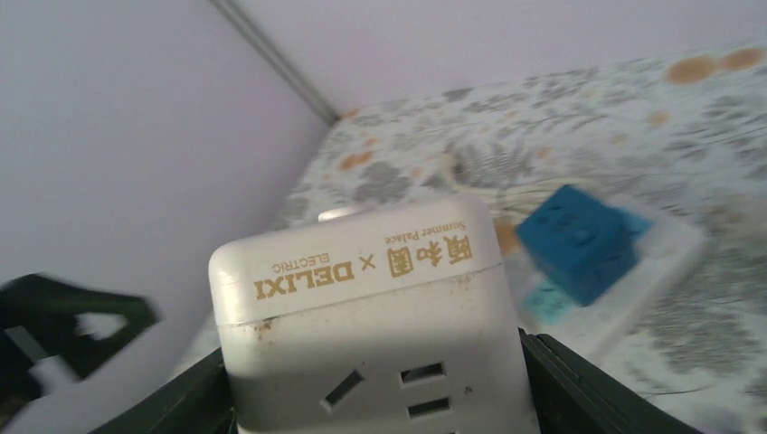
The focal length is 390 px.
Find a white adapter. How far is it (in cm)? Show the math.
Pixel: (365, 316)
Opposite edges: (224, 364), (513, 310)
Apparent size = √((513 - 224)² + (364 - 310)²) = 294 px
Actual size ≈ 5.5 cm
Distance = focal length · actual size / apparent size = 390 · 5.5 / 294 = 7.3 cm
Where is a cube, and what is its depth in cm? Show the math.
Pixel: (573, 234)
Opposite edges: (545, 202), (616, 280)
Apparent size = √((616 - 545)² + (280 - 202)²) = 105 px
Actual size ≈ 7.8 cm
Distance = focal length · actual size / apparent size = 390 · 7.8 / 105 = 29.0 cm
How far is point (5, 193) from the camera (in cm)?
52.8
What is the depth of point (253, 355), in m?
0.069
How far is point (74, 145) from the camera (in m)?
0.574
